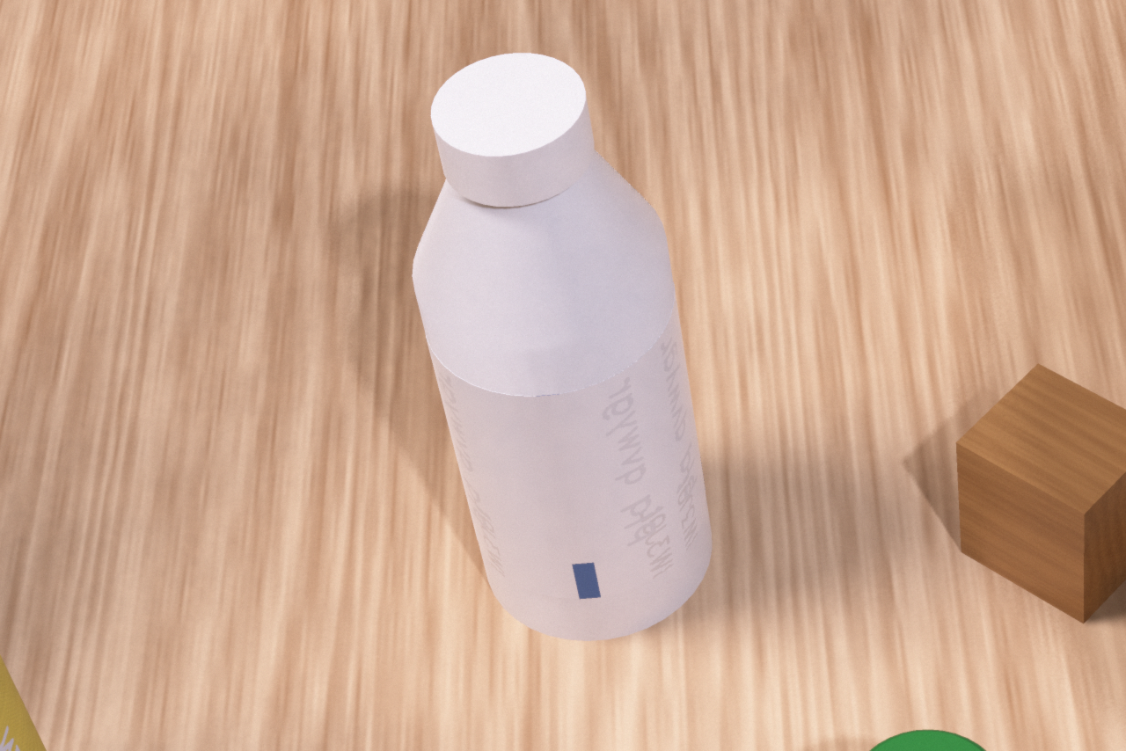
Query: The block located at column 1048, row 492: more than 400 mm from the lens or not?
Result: yes
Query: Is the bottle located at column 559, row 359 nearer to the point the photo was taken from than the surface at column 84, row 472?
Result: yes
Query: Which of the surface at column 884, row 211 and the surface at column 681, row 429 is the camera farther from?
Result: the surface at column 884, row 211
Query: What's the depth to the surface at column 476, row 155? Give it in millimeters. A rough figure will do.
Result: 492 mm
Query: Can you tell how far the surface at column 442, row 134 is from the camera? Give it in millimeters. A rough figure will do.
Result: 498 mm
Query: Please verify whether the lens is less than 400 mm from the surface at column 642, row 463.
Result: no
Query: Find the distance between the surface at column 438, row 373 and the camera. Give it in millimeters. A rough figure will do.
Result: 539 mm
